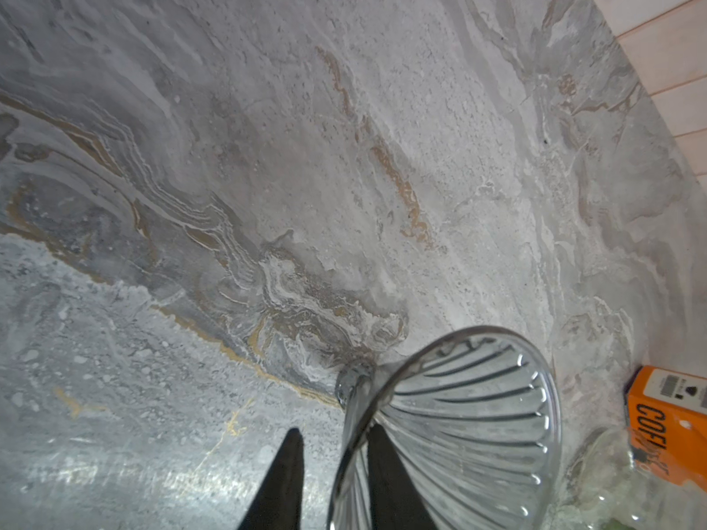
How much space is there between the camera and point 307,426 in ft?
0.558

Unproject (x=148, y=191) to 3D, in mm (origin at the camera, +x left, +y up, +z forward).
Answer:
(90, 30, 125)

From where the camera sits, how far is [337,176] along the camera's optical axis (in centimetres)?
16.6

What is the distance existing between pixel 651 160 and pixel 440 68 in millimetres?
290

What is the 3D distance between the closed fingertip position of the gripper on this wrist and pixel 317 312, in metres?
0.081

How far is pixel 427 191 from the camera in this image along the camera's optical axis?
197 millimetres

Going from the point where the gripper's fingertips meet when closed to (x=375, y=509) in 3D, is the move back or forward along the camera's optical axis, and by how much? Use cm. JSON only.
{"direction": "back", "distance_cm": 2.7}

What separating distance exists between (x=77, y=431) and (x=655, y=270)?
0.525m

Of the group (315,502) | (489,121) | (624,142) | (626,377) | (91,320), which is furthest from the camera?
(626,377)

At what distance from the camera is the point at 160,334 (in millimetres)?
131

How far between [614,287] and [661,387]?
0.394 feet

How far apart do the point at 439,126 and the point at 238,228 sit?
5.52 inches

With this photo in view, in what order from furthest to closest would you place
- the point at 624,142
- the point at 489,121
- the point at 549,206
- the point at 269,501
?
the point at 624,142 > the point at 549,206 > the point at 489,121 > the point at 269,501

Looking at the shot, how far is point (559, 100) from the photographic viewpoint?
25.1 cm

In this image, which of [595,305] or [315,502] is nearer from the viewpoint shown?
[315,502]

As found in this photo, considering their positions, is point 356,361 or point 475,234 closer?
point 356,361

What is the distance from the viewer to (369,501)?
7.6 centimetres

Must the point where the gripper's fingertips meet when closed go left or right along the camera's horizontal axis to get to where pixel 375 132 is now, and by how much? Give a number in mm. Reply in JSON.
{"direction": "right", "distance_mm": 19}

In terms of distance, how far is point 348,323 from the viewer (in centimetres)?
17.7

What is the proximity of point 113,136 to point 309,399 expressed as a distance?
151 millimetres

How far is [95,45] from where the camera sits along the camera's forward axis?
11.3 centimetres

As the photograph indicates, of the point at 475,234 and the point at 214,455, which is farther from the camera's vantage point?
the point at 475,234

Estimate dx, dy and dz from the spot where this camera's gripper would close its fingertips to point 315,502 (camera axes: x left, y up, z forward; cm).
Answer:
(1.7, -8.2, 8.5)

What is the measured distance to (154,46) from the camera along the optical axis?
122mm

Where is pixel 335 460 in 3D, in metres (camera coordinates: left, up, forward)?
(0.012, -0.113, 0.181)

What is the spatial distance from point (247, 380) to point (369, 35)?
0.187 meters

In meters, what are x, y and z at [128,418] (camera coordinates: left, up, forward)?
(0.102, -0.065, 0.127)
